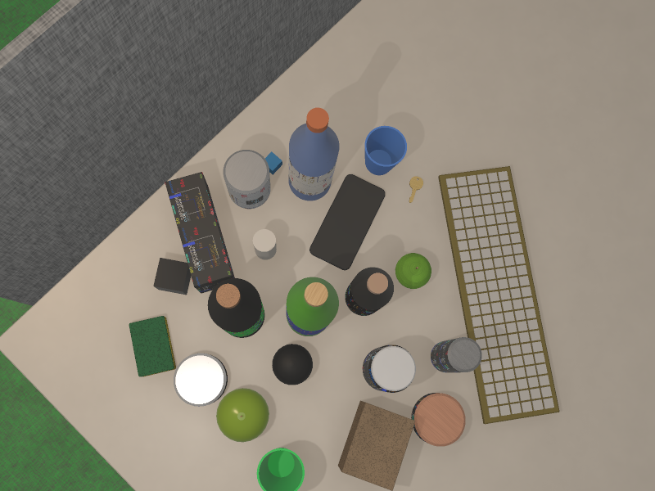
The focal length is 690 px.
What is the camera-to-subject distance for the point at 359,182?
1.22 m

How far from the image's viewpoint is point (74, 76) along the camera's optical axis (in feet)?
3.51

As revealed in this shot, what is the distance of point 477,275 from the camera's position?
3.906 feet

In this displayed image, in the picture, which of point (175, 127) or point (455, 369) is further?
point (175, 127)

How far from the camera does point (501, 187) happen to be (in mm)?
1222

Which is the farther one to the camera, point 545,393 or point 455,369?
point 545,393

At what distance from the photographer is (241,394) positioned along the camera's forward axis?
42.66 inches

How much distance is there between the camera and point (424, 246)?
3.976 ft

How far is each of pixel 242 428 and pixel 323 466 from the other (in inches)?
6.43

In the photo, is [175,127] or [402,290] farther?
[175,127]

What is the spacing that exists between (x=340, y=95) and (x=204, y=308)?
45.2cm

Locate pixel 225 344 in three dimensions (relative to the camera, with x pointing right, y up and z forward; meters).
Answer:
(-0.171, -0.166, 1.160)

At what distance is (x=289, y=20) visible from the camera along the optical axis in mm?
1585

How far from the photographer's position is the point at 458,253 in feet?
3.93

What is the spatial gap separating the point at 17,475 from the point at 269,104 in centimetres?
113.9

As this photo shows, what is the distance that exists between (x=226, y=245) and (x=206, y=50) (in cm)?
42.7

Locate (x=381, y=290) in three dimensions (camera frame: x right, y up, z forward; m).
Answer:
(0.079, -0.065, 1.003)

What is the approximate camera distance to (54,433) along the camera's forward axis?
1.71 m

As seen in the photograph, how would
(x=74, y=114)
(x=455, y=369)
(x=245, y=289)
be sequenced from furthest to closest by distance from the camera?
1. (x=74, y=114)
2. (x=455, y=369)
3. (x=245, y=289)

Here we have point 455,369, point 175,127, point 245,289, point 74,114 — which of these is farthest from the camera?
point 175,127

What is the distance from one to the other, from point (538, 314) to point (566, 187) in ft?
0.79

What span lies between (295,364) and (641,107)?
79.9cm

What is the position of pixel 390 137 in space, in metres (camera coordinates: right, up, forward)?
(0.107, 0.186, 1.183)
